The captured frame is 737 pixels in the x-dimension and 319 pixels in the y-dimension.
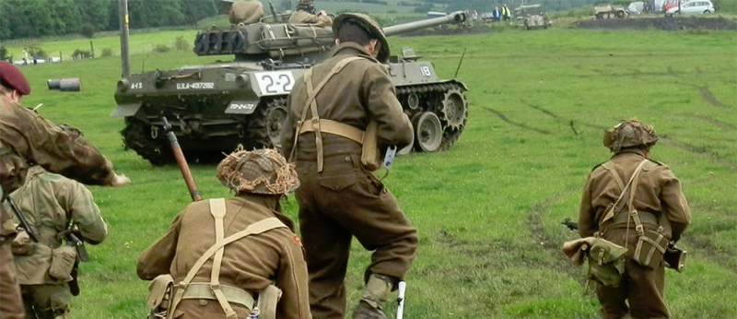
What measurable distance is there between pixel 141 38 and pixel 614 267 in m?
44.1

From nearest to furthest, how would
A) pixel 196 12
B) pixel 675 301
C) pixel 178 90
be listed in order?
pixel 675 301, pixel 178 90, pixel 196 12

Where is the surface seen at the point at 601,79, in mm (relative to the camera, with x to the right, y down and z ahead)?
(6894, -2362, 39938)

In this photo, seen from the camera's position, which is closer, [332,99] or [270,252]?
[270,252]

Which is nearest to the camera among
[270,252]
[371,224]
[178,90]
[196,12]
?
[270,252]

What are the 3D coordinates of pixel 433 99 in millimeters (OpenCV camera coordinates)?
(1173, -1089, 24328)

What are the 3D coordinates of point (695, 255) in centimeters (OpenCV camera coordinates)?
(300, 88, 1238)

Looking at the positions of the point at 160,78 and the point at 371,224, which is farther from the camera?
the point at 160,78

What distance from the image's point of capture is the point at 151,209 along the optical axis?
16234 mm

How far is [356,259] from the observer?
40.6 ft

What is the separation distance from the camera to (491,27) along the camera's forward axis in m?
70.2

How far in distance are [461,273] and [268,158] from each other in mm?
5690

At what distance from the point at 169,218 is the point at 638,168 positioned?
26.1 ft

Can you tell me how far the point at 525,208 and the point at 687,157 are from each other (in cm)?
628

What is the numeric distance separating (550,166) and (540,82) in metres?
20.0

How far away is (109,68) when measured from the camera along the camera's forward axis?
50.2m

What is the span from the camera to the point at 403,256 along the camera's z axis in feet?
25.5

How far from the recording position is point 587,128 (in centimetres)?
2644

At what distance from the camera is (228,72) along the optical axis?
66.9 feet

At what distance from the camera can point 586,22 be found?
230 feet

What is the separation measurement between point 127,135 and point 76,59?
31.8 m

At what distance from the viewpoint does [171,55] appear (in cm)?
5016
